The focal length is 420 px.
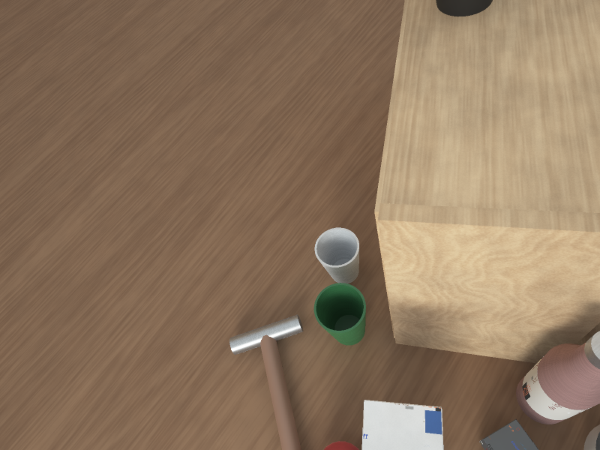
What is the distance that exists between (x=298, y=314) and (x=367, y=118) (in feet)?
1.382

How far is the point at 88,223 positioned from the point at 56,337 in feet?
0.780

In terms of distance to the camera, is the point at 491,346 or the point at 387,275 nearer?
the point at 387,275

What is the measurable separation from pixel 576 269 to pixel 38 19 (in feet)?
5.644

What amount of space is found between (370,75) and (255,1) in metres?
0.483

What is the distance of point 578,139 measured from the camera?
0.324 metres

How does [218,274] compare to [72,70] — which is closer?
[218,274]

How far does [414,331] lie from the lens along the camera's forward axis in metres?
0.544

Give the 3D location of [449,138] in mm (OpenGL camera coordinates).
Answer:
(125, 72, -353)

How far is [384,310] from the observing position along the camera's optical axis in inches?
25.02

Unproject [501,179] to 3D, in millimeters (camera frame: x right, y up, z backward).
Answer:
(153, 35, -321)

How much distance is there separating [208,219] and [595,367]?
2.081ft

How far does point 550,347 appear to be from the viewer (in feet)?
1.611

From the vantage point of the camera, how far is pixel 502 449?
0.481 meters

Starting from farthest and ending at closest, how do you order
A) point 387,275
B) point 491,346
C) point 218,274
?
point 218,274
point 491,346
point 387,275

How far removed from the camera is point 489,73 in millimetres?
380

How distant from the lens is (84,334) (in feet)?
2.418

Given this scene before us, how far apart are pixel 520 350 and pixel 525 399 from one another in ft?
0.184

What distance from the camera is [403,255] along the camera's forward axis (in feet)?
1.210

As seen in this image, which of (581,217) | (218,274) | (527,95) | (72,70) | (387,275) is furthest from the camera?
(72,70)

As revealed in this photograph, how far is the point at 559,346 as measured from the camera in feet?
1.396

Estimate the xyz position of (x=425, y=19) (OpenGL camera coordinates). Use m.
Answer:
(0.131, 0.213, -0.439)

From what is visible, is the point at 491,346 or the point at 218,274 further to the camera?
the point at 218,274
